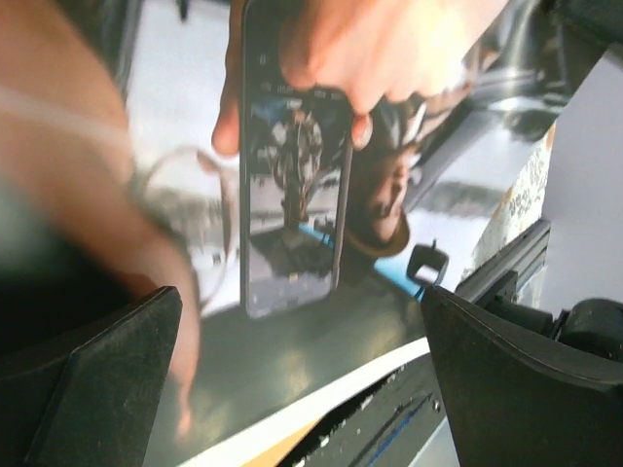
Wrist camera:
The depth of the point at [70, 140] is 4.6in.
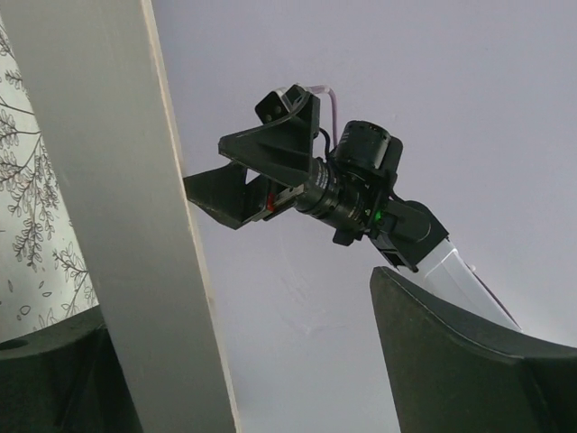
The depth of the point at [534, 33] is 24.0in.
